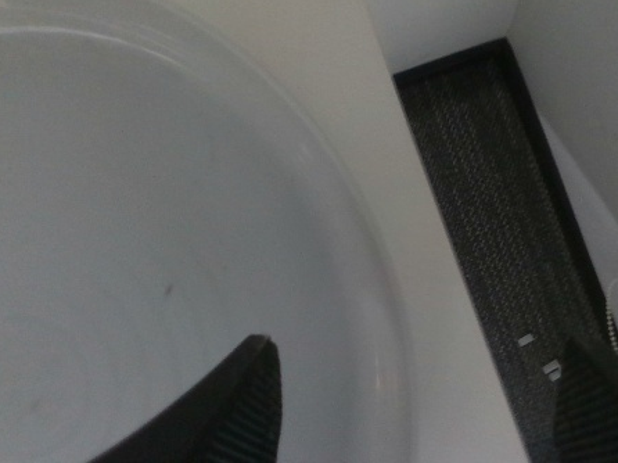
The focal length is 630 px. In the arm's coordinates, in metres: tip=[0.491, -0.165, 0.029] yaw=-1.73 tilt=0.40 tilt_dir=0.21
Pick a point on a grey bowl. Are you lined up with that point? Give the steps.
Grey bowl: pixel (107, 241)
Going straight down, the gripper lands at: (435, 344)
Gap right in the picture ~ -0.087 m
Gap up in the picture ~ 0.024 m
Picture right, in the arm's axes = (cos(yaw), sin(yaw)) = (cos(-1.73), sin(-1.73)) = (-0.159, -0.987)
Picture up, in the arm's axes = (-sin(yaw), cos(yaw)) = (0.987, -0.159)
Move = gap right * picture right + gap up * picture up = -0.087 * (-0.159, -0.987) + 0.024 * (0.987, -0.159) = (0.038, 0.082) m
Goal = tip + move = (0.491, -0.165) + (0.038, 0.082) = (0.529, -0.083) m
Length of the move = sqrt(0.038**2 + 0.082**2) = 0.090 m
Lined up (within 0.02 m)? 0.090 >= 0.02, so no
